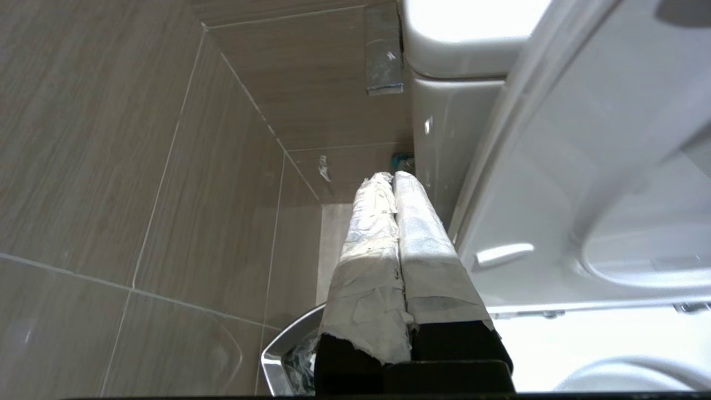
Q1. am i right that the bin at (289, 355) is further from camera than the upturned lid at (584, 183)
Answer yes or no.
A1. Yes.

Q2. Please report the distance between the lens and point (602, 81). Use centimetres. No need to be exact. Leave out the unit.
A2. 16

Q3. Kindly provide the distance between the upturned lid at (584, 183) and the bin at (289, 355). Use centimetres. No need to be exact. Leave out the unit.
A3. 53

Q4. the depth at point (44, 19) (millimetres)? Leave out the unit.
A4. 305

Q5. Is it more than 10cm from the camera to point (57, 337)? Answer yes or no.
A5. Yes.

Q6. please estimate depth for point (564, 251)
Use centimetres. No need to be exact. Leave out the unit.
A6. 30

